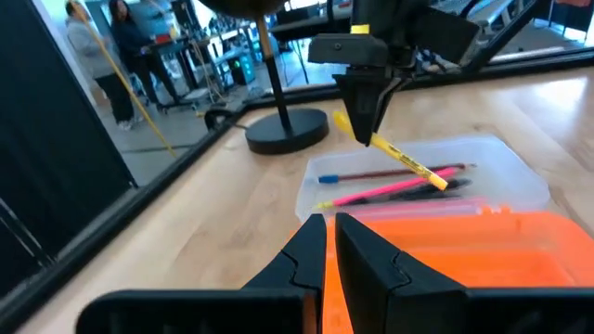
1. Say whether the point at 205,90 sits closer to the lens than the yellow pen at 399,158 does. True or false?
False
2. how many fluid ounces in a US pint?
A US pint is 16 US fluid ounces.
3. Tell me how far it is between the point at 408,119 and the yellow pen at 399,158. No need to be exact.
Approximately 10 inches.
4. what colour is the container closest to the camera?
The nearest container is orange.
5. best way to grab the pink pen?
Pinch it lightly across the middle.
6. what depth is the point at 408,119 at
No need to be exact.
The depth is 21 inches.
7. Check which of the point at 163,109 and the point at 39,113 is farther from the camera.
The point at 163,109 is deeper.
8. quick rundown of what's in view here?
A wooden tabletop holds plastic containers, with some pens or similar writing tools in one of them, and a black gripper is holding another above it. A black round-based stand is further back on the table. Two people are standing in the blurry background near some equipment.
